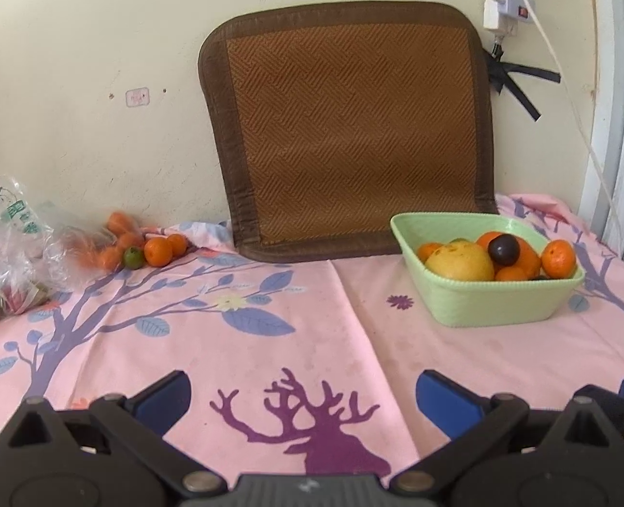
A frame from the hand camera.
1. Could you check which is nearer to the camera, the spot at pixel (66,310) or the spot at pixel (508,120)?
the spot at pixel (66,310)
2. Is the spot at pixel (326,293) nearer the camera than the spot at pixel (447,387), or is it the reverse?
the spot at pixel (447,387)
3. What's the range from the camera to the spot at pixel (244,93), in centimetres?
approximately 42.3 centimetres
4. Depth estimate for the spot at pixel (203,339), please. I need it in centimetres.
approximately 28.9 centimetres
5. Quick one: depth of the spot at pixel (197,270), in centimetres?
approximately 41.4 centimetres
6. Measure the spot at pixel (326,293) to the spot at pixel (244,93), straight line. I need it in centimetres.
approximately 27.3 centimetres
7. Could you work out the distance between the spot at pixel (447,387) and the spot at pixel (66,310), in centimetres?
approximately 38.8 centimetres
